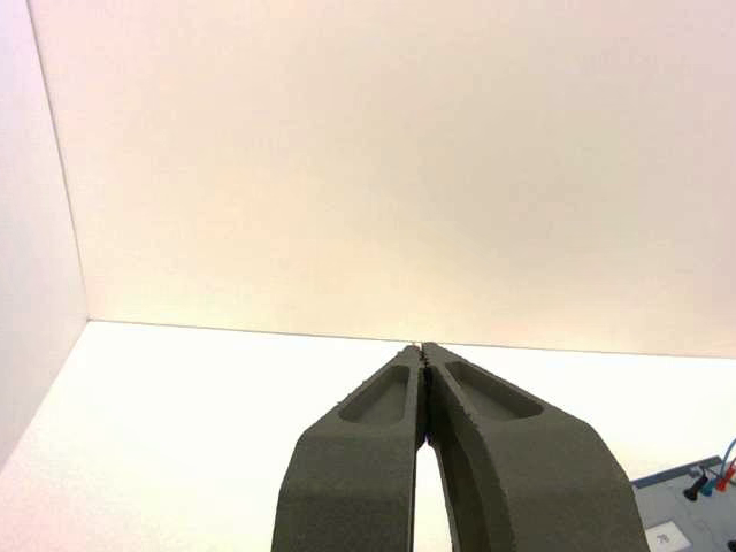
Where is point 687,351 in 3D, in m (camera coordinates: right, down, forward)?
(0.551, 0.130, 0.832)

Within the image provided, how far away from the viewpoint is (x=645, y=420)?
70.0 cm

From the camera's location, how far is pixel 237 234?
0.641 metres

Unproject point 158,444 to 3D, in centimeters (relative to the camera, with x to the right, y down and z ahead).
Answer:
(-23.4, 18.9, 56.4)

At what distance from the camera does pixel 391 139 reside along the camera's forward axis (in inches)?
22.96

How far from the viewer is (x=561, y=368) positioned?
76.8cm

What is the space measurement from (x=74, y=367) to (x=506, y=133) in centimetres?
60.6

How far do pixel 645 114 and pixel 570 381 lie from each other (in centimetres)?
39.3

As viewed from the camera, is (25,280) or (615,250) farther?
(615,250)

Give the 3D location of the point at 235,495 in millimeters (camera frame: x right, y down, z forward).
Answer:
(-139, 231, 527)

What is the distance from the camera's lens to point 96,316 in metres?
0.703

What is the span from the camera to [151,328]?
0.713 metres

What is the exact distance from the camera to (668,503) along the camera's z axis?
490 millimetres

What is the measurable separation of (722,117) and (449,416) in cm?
68.3

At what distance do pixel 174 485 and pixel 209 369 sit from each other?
0.169 meters

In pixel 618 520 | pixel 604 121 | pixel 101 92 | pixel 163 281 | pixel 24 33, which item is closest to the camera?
pixel 618 520

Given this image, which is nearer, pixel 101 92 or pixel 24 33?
pixel 24 33

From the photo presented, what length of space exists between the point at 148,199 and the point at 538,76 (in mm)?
477

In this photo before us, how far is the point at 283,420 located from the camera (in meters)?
0.614

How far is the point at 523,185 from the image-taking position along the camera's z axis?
2.062 ft

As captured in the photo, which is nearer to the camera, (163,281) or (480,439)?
(480,439)

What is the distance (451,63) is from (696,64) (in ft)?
0.945

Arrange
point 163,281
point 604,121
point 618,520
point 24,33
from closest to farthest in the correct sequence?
point 618,520
point 24,33
point 604,121
point 163,281
